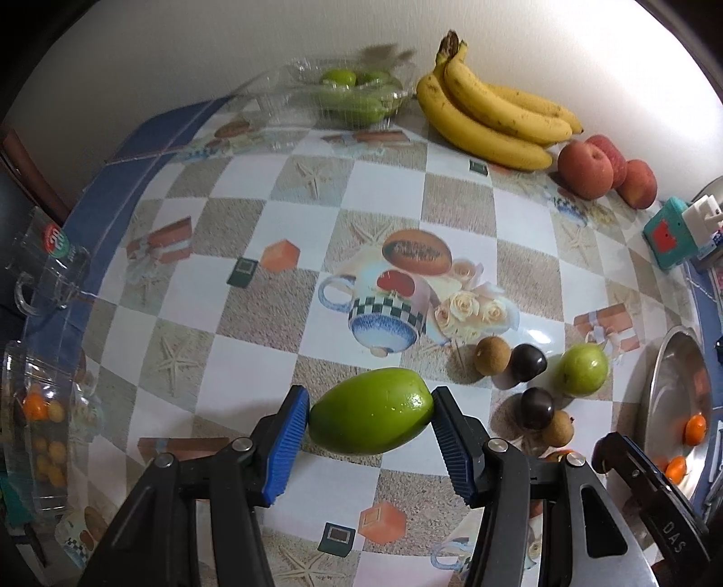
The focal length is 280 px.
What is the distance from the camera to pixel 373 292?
0.193m

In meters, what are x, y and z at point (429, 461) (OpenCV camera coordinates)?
(0.040, 0.091, 0.157)

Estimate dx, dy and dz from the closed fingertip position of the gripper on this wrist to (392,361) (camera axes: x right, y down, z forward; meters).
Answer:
(0.017, -0.006, 0.048)

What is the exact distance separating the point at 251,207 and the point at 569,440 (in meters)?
0.311

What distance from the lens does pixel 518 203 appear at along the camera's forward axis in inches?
8.79

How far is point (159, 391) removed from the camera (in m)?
0.166

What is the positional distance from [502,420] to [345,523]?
12.5cm

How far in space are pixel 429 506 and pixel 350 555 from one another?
6.3 centimetres

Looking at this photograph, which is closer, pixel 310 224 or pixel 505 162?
pixel 310 224

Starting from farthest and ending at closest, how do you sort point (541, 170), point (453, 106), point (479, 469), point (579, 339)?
point (541, 170)
point (453, 106)
point (579, 339)
point (479, 469)

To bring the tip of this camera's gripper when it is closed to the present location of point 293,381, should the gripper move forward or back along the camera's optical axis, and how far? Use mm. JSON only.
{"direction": "forward", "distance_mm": 43}

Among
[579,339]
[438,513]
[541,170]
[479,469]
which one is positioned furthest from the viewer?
[541,170]

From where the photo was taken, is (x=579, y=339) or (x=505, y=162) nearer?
(x=579, y=339)

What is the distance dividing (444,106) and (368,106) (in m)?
0.080

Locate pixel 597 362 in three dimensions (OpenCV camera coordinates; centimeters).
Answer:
(16.2, 3.1, 14.3)

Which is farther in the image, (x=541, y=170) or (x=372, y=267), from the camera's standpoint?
(x=541, y=170)

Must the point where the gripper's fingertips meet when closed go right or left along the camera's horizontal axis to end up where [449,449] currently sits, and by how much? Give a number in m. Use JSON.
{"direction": "right", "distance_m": 0.028}

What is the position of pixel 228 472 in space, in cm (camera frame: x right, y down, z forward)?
(-3.6, 4.1, 5.8)

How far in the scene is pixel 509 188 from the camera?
0.753 feet

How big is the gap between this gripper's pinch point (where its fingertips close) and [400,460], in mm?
65

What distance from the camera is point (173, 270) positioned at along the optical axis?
0.199 m

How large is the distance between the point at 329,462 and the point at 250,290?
0.133 meters

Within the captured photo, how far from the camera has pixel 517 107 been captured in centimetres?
19.5

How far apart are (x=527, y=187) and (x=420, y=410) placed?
264mm

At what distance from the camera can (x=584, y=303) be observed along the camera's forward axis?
19.3 centimetres

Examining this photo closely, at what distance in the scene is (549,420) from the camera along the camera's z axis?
0.477ft

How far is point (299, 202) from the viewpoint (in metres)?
0.219
